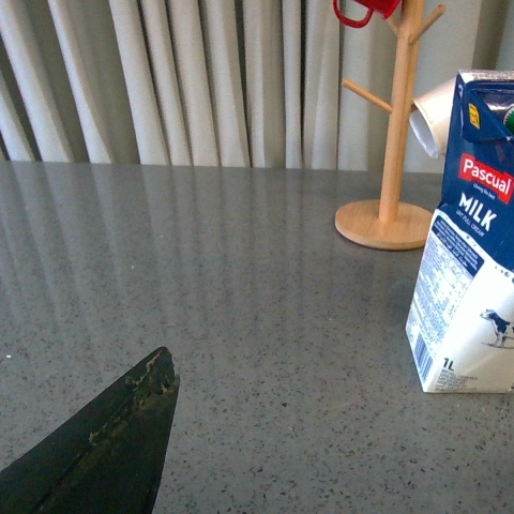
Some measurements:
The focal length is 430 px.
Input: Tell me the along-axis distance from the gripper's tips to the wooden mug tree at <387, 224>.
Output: Approx. 390 millimeters
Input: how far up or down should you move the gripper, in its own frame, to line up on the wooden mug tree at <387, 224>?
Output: Down 147 millimeters
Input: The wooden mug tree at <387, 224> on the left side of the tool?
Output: No
